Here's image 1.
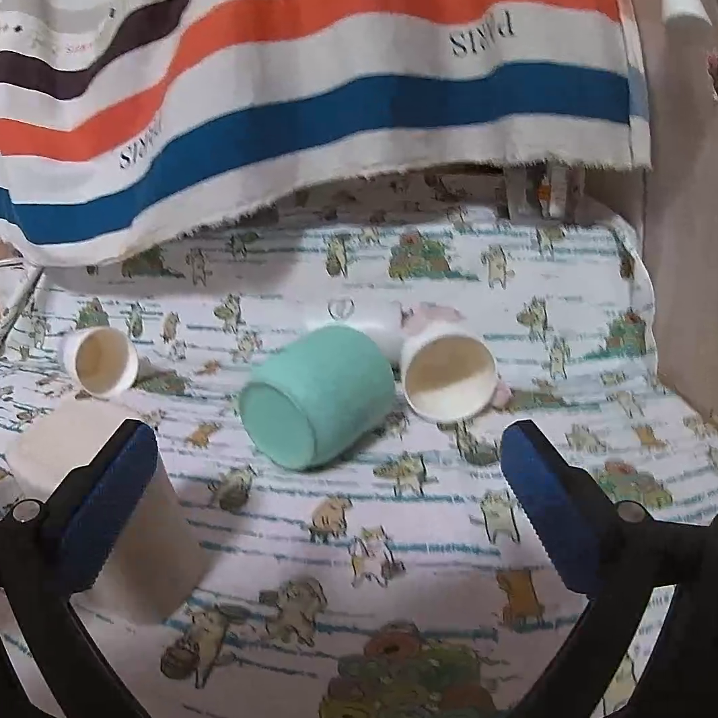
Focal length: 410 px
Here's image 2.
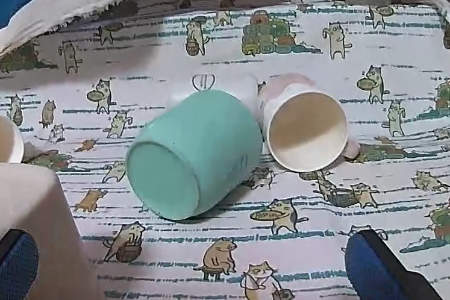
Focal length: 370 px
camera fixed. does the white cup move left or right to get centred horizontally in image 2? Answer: left
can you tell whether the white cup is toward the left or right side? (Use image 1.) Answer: left
